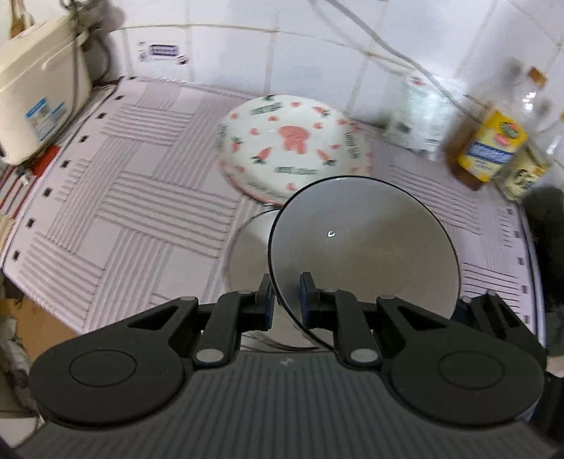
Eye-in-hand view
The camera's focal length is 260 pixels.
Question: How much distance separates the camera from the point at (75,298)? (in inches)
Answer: The estimated depth of the point at (75,298) from the camera is 9.0 inches.

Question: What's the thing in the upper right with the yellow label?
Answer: A bottle of amber-brown liquid

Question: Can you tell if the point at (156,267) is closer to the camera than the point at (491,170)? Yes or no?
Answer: yes

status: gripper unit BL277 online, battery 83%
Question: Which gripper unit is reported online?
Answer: BL277

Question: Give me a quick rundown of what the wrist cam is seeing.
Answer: A black gripper is over a table with a striped, patterned cloth, with a plain white dish right at its fingers and another pale dish behind it. Further back there's a white plate with a red pattern, and bottles and a plastic packet stand near a white tiled wall. A whitish appliance sits in the top left corner.

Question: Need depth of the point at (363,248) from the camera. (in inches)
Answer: The camera is separated from the point at (363,248) by 6.6 inches.

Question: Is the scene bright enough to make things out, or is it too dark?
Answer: Bright enough

